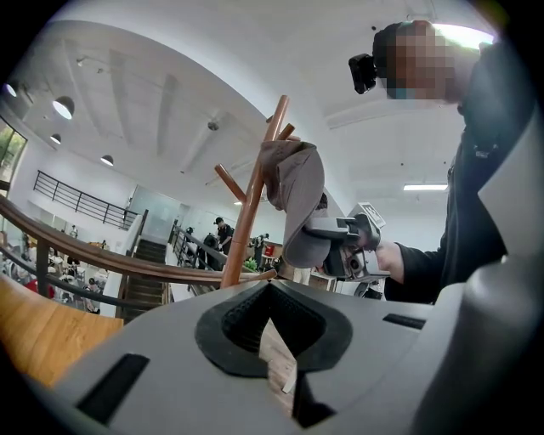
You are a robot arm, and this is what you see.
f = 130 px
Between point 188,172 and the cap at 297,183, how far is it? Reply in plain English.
About 5.13 metres apart.
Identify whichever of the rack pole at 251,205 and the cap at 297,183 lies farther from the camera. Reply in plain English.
The rack pole.
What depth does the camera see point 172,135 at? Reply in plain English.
Depth: 2.54 metres.
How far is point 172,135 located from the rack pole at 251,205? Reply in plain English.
That's roughly 4.08 metres.
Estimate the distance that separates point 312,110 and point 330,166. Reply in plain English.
Best guess: 0.88 metres.
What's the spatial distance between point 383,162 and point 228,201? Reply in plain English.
Best guess: 5.79 metres.
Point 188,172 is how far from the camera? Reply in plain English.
Estimated at 4.01 metres.
